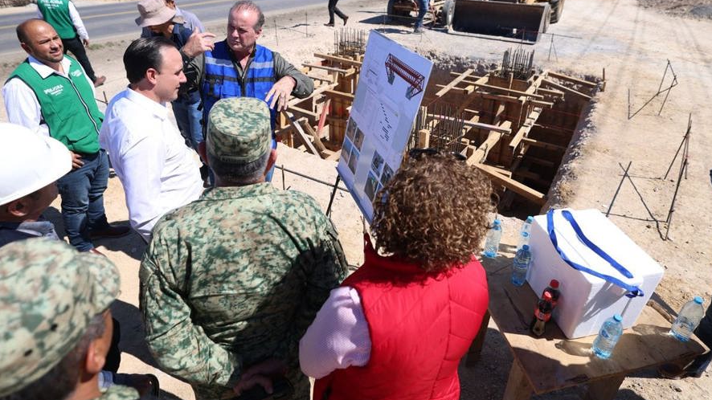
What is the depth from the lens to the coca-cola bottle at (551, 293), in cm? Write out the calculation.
Edges: (556, 279), (547, 303)
Real size parallel to the image plane ~ 14.5 cm
Size in the image = sqrt((556 - 547)**2 + (303 - 279)**2) = 26 px
Focal length ~ 410 px
Distance from the camera = focal length * real size / size in the image = 410 * 14.5 / 26 = 228.7 cm
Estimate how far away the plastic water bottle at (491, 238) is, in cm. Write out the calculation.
Edges: (497, 217), (488, 258)
Real size parallel to the image plane ~ 32.5 cm
Size in the image = sqrt((497 - 488)**2 + (258 - 217)**2) = 42 px
Distance from the camera = focal length * real size / size in the image = 410 * 32.5 / 42 = 317.3 cm
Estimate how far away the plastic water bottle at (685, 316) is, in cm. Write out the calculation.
Edges: (700, 296), (677, 339)
Real size parallel to the image plane ~ 28.9 cm
Size in the image = sqrt((700 - 677)**2 + (339 - 296)**2) = 49 px
Distance from the camera = focal length * real size / size in the image = 410 * 28.9 / 49 = 241.8 cm
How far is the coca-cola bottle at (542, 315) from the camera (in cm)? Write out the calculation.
Edges: (549, 288), (536, 337)
Real size parallel to the image plane ~ 29.1 cm
Size in the image = sqrt((549 - 536)**2 + (337 - 288)**2) = 51 px
Distance from the camera = focal length * real size / size in the image = 410 * 29.1 / 51 = 233.9 cm
